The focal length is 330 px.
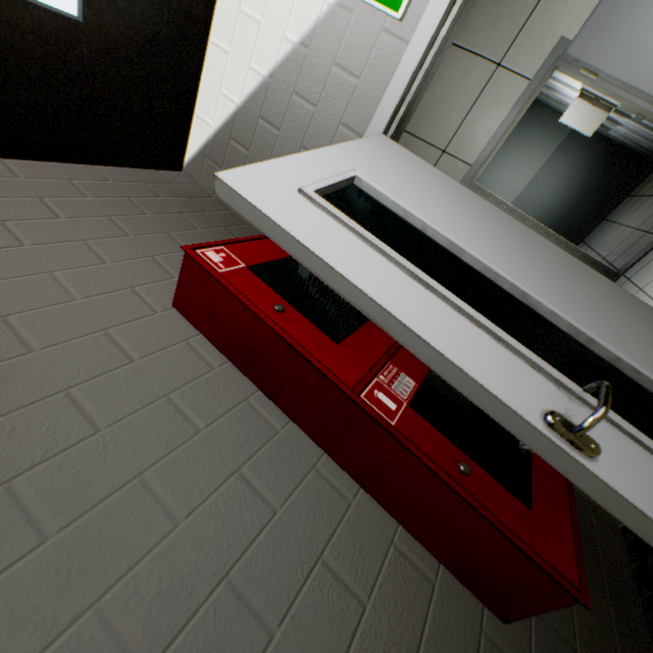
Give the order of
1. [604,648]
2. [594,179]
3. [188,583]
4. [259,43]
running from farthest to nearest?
[594,179]
[259,43]
[604,648]
[188,583]

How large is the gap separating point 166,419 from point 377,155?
1.28 metres

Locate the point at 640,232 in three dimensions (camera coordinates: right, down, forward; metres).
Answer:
(4.14, -1.25, 4.31)

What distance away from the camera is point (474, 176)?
13.9 ft

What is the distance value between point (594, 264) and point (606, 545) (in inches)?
140

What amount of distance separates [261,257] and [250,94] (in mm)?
1176

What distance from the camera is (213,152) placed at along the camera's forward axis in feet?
7.07

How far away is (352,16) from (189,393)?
180 cm

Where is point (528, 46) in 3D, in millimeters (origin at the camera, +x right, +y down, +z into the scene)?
(2220, -3086, 3598)

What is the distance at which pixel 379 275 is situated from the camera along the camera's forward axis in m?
0.87

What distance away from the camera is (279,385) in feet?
3.86

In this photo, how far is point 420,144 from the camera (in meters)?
4.43

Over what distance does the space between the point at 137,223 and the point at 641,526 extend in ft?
6.89

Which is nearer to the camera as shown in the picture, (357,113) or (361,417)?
(361,417)

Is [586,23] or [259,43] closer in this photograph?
[259,43]

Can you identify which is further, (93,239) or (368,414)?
(93,239)

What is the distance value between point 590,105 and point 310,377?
6.02m

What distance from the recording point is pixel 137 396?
101 cm

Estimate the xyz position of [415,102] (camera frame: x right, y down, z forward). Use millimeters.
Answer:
(446, -1119, 1631)

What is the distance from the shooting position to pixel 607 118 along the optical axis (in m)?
5.15

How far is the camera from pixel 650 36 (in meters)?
3.05

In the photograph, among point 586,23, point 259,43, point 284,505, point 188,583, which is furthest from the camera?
point 586,23

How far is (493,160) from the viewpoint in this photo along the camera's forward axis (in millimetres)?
7141
